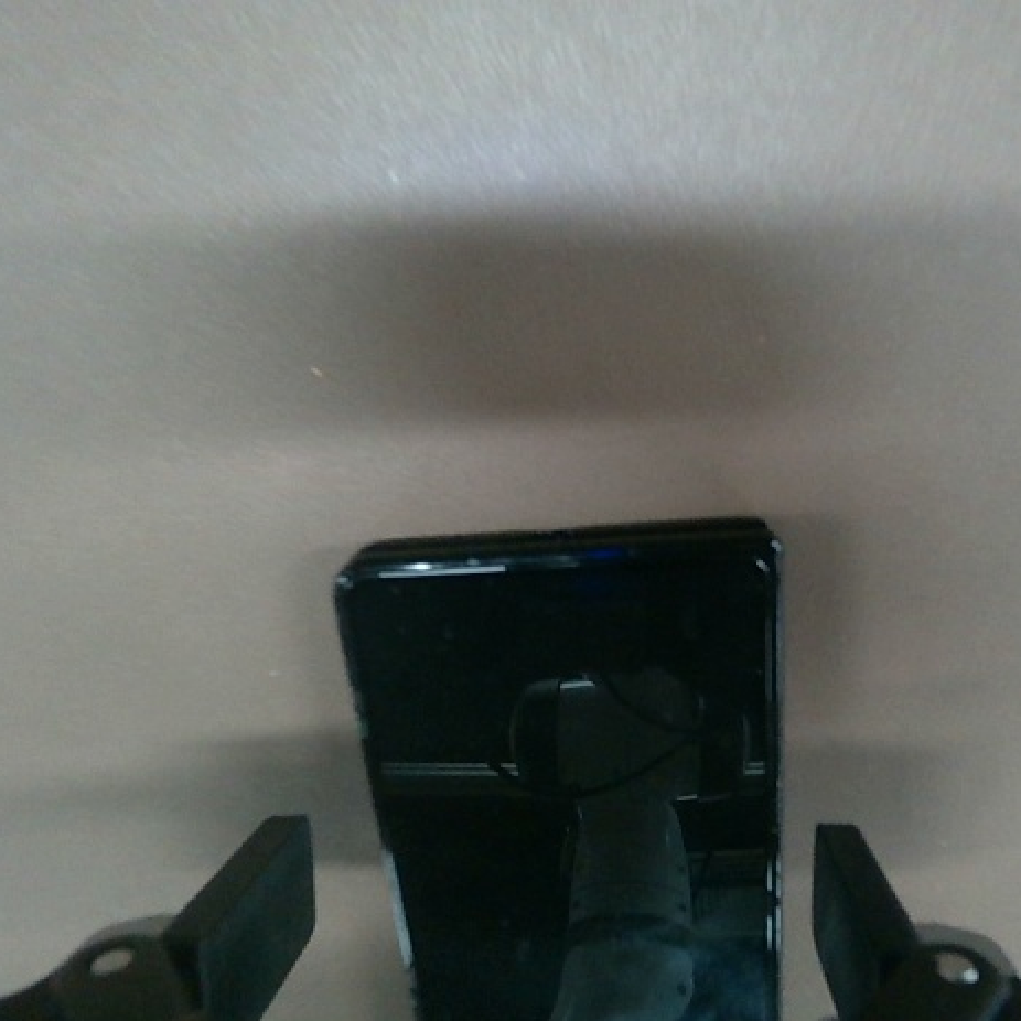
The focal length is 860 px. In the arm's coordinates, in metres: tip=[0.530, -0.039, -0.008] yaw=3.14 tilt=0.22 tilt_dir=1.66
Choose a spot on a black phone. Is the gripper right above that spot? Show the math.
Black phone: at (556, 728)
Where the gripper would land: (571, 843)
Offset right in the image ≈ -0.001 m
Offset up in the image ≈ 0.031 m
Image right, in the arm's axes = (cos(yaw), sin(yaw)) = (cos(3.14), sin(3.14)) = (-1.000, 0.002)
Image up, in the arm's axes = (-sin(yaw), cos(yaw)) = (-0.002, -1.000)
Move = offset right × image right + offset up × image up = -0.001 × (-1.000, 0.002) + 0.031 × (-0.002, -1.000) = (0.001, -0.031) m
Goal = tip + move = (0.530, -0.039) + (0.001, -0.031) = (0.531, -0.070) m
Length of the move = √(0.001² + (-0.031)²) = 0.031 m
Lined up (within 0.02 m)? 0.031 ≥ 0.02, so no
